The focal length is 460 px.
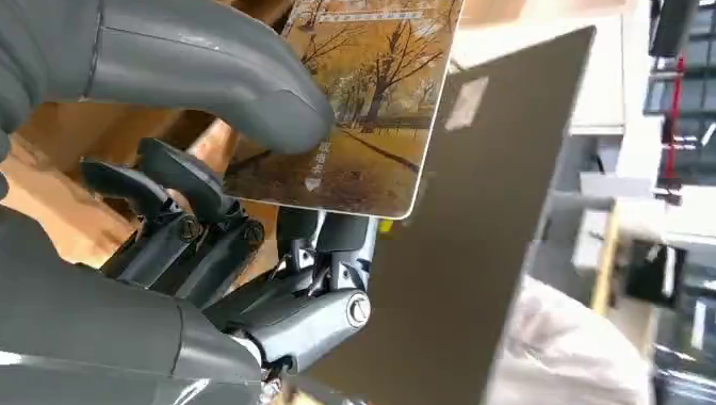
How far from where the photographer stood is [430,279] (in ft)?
1.14

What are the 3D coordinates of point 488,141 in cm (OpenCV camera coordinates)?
(11.0, -5.2, 40.2)

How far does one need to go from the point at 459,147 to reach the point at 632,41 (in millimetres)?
395

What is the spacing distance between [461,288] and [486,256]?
0.03 metres

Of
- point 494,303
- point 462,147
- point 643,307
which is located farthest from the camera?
point 643,307

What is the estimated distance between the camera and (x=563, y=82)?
0.38 meters

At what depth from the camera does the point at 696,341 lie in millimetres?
4650

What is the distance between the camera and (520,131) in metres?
0.38

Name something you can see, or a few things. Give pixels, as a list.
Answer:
- card (374, 87)

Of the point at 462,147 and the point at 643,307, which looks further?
the point at 643,307

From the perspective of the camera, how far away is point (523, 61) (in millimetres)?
433

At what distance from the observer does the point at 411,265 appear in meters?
0.37

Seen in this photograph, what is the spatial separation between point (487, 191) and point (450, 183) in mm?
41

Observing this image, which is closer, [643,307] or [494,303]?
[494,303]

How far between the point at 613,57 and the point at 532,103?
1.180ft

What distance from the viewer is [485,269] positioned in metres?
0.32

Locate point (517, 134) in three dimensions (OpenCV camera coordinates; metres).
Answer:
(0.128, -0.055, 0.383)

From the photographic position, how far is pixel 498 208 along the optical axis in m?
0.35
